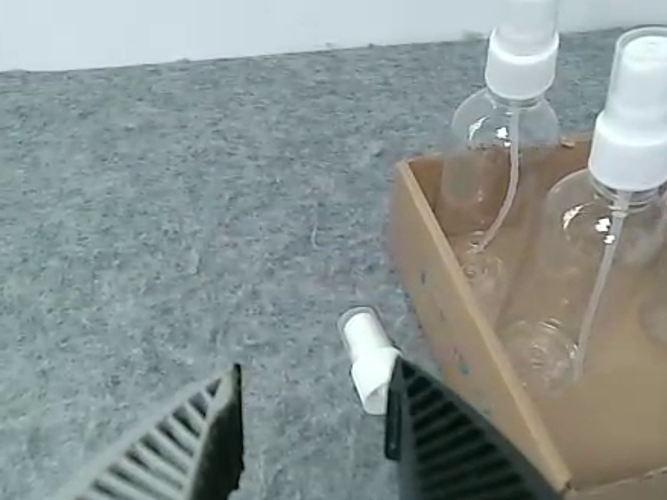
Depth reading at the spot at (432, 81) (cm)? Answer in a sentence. Its depth is about 49.2 centimetres.
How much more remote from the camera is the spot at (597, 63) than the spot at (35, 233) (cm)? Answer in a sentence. That's about 13.6 centimetres.
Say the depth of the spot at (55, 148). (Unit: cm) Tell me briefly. 43.1 centimetres or so.
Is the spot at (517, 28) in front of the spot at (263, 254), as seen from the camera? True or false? true
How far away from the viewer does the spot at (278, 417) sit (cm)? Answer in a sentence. I'd say 30.1 centimetres.
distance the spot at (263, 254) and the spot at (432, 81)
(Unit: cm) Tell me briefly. Roughly 20.2 centimetres in a straight line.
